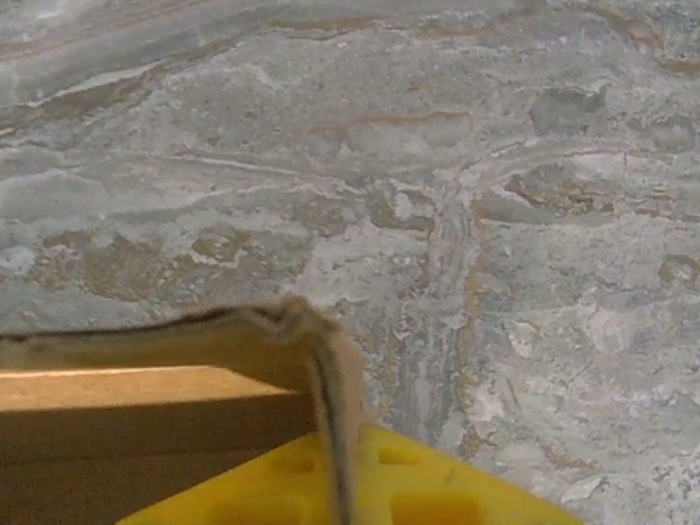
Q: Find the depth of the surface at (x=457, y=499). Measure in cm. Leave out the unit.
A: 7.2
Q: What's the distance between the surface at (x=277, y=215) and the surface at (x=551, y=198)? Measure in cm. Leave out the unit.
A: 11.0
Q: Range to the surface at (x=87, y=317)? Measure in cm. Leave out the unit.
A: 24.7
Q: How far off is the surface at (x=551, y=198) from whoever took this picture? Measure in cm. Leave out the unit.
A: 23.9
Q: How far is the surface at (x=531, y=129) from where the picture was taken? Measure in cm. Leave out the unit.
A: 24.9
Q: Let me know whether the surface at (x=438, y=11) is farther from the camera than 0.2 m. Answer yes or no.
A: Yes.
